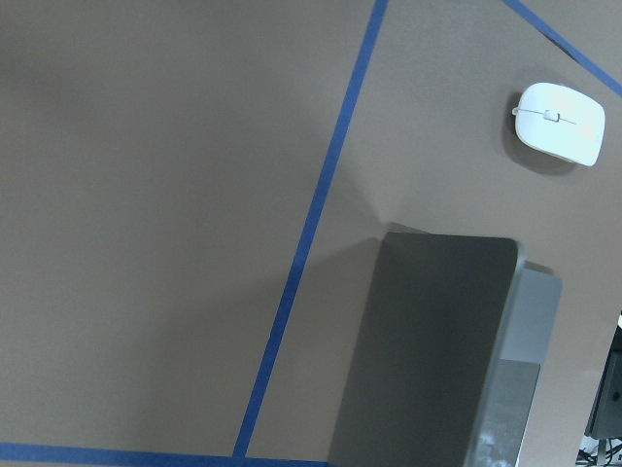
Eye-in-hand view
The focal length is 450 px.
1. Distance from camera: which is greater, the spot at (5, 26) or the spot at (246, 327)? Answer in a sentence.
The spot at (246, 327) lies farther out.
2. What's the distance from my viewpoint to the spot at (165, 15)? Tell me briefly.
257 mm.
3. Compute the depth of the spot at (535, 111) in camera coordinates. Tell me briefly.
Roughly 374 mm from the viewpoint.
